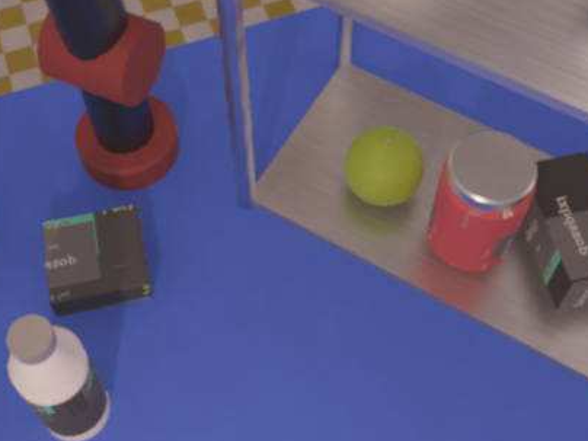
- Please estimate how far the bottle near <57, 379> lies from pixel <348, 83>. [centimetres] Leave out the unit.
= 40.5
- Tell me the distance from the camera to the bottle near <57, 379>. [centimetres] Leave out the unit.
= 63.0
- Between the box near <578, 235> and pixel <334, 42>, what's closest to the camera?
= box near <578, 235>
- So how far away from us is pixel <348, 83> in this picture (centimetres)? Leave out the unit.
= 88.3
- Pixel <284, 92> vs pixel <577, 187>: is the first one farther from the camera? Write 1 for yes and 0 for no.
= 1
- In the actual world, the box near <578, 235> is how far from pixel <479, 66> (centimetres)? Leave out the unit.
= 27.4
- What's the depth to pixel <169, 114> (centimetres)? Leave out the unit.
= 83.6
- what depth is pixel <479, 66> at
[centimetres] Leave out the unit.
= 52.2
